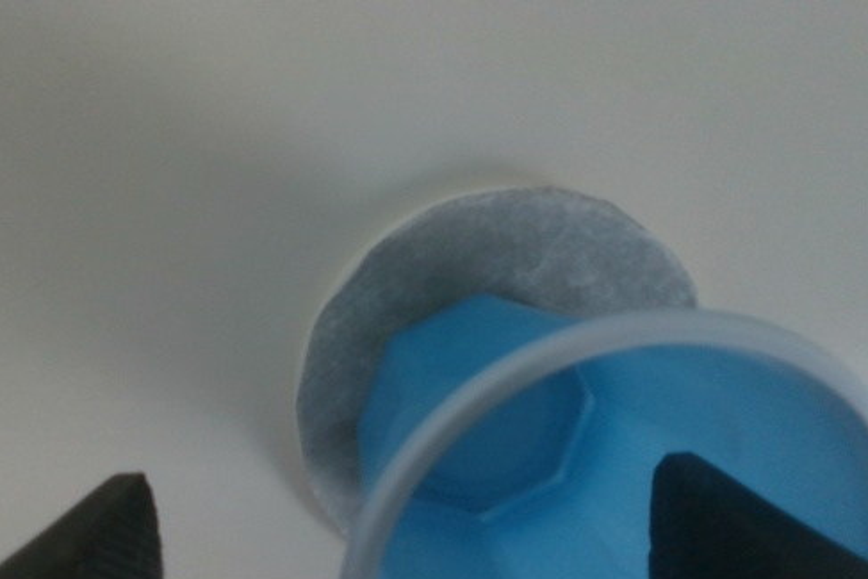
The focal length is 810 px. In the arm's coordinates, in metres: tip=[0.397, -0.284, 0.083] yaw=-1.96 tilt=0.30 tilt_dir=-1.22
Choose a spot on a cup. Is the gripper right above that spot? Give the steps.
Cup: pixel (492, 410)
Spot straight below the gripper: (354, 439)
Offset right in the picture ≈ 0.029 m
Offset up in the picture ≈ 0.004 m
Picture right, in the arm's axes = (cos(yaw), sin(yaw)) = (cos(-1.96), sin(-1.96)) = (-0.379, -0.925)
Picture up, in the arm's axes = (-sin(yaw), cos(yaw)) = (0.925, -0.379)
Move = offset right · picture right + offset up · picture up = 0.029 · (-0.379, -0.925) + 0.004 · (0.925, -0.379) = (-0.007, -0.028) m
New position = tip + move = (0.397, -0.284) + (-0.007, -0.028) = (0.390, -0.312) m
Length of the move = √((-0.007)² + (-0.028)²) = 0.029 m
Lined up (within 0.02 m)? 0.029 ≥ 0.02, so no
